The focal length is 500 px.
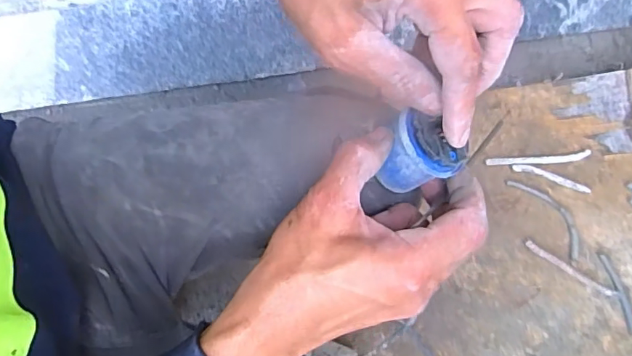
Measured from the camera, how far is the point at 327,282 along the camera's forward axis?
258 millimetres

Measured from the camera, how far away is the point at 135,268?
0.407 meters

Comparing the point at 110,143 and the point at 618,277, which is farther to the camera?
the point at 618,277

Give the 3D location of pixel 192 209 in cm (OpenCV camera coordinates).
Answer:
(-9.0, 2.3, 36.4)

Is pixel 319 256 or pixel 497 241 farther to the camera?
pixel 497 241

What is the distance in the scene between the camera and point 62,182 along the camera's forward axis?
0.394 m

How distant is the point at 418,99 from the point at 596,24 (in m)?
0.790

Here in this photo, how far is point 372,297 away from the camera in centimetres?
25.9

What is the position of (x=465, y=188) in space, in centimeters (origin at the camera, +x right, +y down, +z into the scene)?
(8.6, 0.6, 28.8)

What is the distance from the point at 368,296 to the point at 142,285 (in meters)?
0.234

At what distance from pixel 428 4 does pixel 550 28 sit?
0.749 metres

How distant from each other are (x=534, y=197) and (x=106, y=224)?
651 mm

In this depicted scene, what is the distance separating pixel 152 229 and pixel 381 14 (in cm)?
24.3

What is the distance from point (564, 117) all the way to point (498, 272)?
294mm

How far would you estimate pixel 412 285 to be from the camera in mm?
259

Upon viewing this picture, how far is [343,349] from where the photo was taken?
2.244 feet

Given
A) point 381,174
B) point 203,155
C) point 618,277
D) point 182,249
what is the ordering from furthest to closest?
point 618,277 → point 182,249 → point 203,155 → point 381,174

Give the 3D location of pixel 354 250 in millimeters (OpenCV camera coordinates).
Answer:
(20, 38, 260)

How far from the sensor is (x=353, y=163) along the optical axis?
278 millimetres

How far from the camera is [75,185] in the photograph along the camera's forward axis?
1.263 ft

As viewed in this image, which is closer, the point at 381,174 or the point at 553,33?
the point at 381,174

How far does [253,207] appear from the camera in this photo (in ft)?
1.134

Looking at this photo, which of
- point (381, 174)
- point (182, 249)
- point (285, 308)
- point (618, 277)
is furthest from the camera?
point (618, 277)
